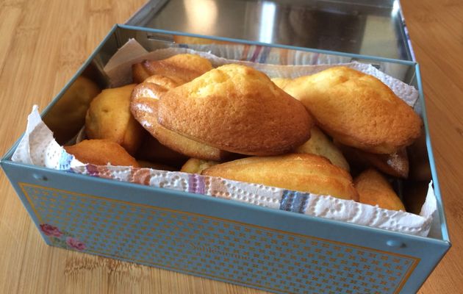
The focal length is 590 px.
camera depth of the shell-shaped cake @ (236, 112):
10.8 inches
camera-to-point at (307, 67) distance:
14.4 inches
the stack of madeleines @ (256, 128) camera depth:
10.9 inches
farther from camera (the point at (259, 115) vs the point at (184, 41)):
The point at (184, 41)
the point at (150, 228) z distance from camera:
10.9 inches
